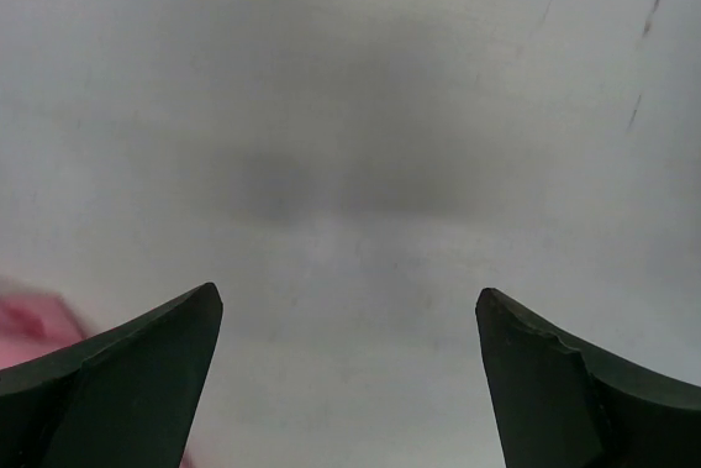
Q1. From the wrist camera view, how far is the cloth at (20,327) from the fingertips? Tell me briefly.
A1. Approximately 17.4 centimetres.

